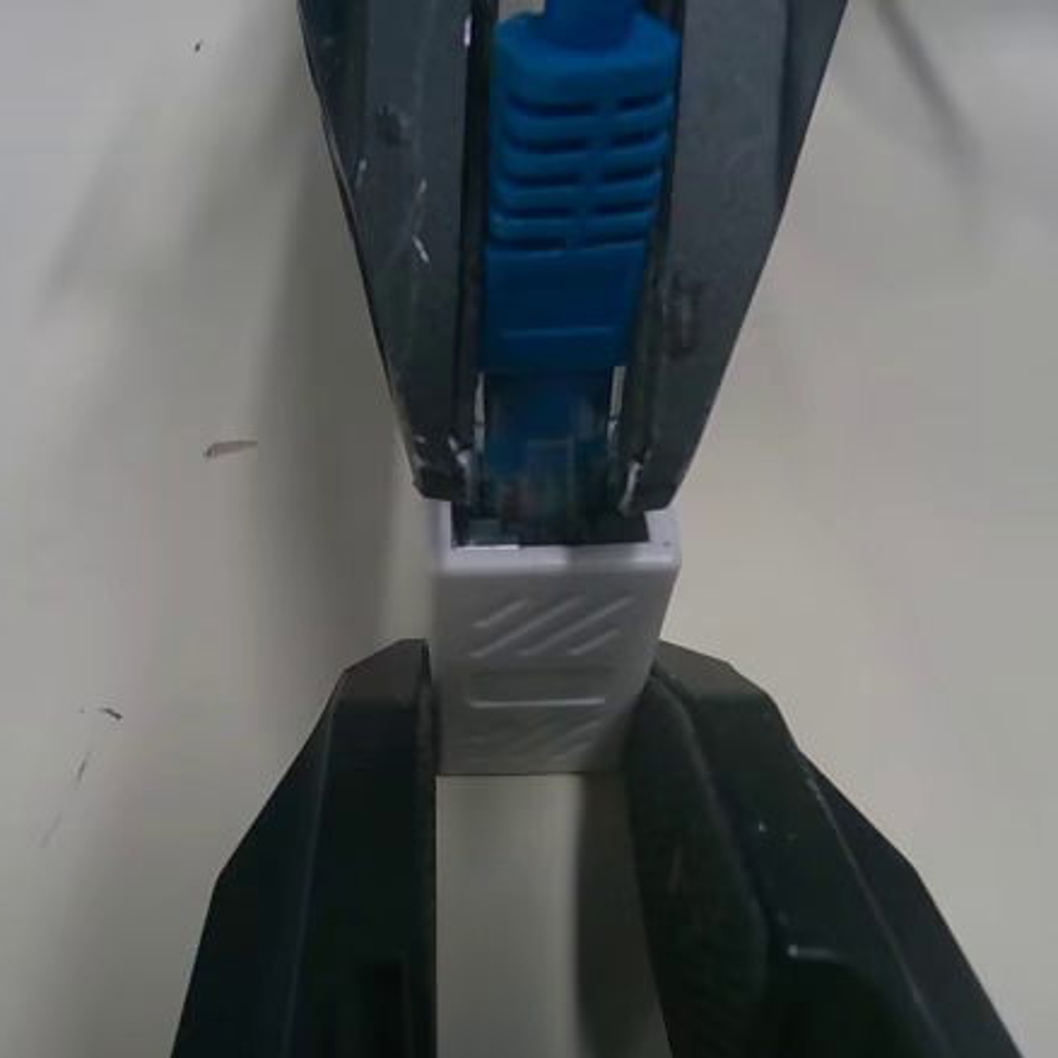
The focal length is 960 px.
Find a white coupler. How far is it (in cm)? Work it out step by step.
Location: (553, 647)
Edges: (430, 639), (656, 644)
Apparent span = sqrt((656 - 430)^2 + (644 - 639)^2) = 226 px
Physical span: about 1.9 cm
Distance = focal length * physical span / apparent span = 960 * 1.9 / 226 = 8.1 cm
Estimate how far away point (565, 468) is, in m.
0.07
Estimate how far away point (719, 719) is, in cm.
7.5
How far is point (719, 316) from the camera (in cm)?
6.5
